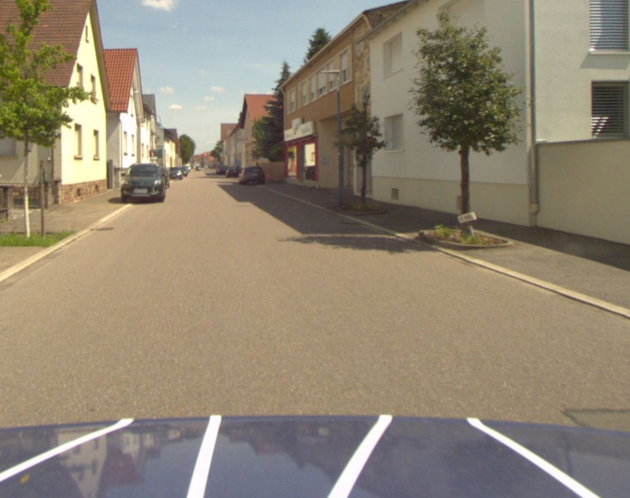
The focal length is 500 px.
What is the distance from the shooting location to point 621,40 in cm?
1188

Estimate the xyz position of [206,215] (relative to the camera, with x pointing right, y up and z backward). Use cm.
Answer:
(-365, 108, -1610)

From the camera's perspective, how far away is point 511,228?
41.0ft

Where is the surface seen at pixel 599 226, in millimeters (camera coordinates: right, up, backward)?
(4813, 503, -10111)

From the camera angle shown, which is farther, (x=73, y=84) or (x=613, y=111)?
(x=73, y=84)

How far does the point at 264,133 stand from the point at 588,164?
42380mm

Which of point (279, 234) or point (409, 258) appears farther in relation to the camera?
point (279, 234)

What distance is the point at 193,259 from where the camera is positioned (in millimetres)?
8788

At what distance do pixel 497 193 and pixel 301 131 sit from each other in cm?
2105

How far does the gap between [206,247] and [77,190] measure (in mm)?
12279

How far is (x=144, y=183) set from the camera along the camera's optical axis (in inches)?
772

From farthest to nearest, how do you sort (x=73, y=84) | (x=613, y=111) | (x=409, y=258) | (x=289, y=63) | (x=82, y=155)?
1. (x=289, y=63)
2. (x=82, y=155)
3. (x=73, y=84)
4. (x=613, y=111)
5. (x=409, y=258)

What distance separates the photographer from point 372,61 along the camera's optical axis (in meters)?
19.8

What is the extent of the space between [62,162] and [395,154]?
1228 centimetres

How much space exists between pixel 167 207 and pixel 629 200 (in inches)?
566

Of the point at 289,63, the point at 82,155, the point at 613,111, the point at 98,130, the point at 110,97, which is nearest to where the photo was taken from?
the point at 613,111

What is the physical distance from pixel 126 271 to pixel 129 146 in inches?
1081

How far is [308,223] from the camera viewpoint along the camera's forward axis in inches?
570

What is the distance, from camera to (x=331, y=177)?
97.1 ft

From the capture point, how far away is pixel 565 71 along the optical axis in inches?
452

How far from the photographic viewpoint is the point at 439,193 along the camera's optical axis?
15.6 m

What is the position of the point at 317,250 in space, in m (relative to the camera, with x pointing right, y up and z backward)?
(-0.07, 0.01, -10.09)

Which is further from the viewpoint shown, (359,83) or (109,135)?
(109,135)
